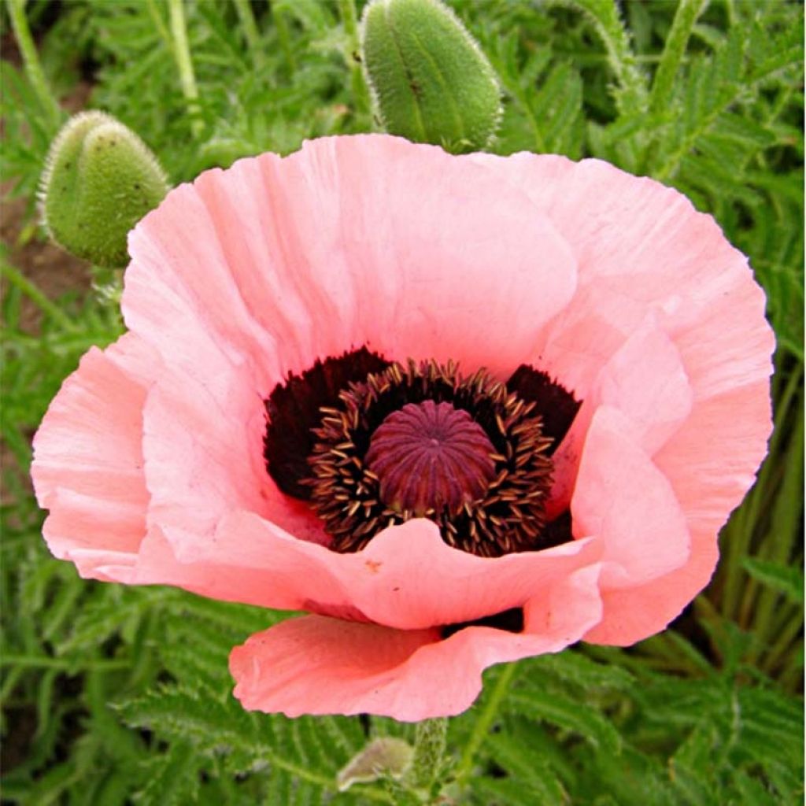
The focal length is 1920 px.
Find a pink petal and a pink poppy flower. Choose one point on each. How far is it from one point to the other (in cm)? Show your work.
Pink petal: pixel (701, 327), depth ≈ 31.7 cm
Pink poppy flower: pixel (434, 417), depth ≈ 33.6 cm
Difference across the image ≈ 4.6 cm
Depth difference = 33.6 - 31.7 = 1.9 cm
Straight-line distance = √(difference across the image² + depth difference²) = √(4.6² + 1.9²) = 5.0 cm
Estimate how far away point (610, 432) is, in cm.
29.4
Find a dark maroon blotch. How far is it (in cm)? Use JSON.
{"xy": [307, 414], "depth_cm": 35.4}
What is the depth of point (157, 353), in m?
0.312
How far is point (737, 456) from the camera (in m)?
0.308
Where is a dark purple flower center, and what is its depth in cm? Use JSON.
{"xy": [422, 451], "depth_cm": 33.1}
